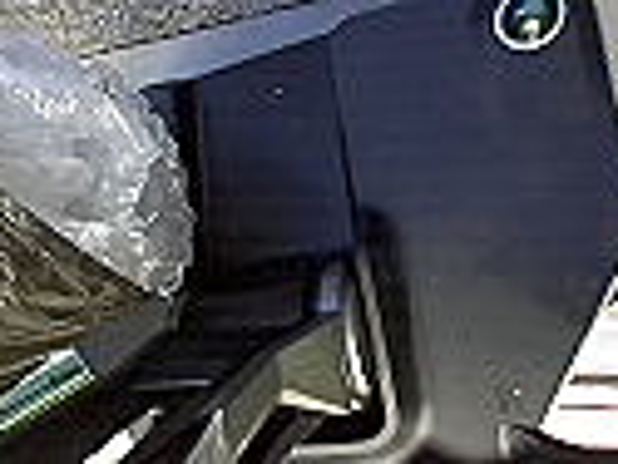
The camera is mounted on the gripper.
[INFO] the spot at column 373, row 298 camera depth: 0.38 m.
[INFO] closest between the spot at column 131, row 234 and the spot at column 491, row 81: The spot at column 131, row 234.
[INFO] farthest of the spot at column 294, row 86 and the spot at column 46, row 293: The spot at column 294, row 86.
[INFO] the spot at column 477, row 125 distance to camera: 0.39 m.
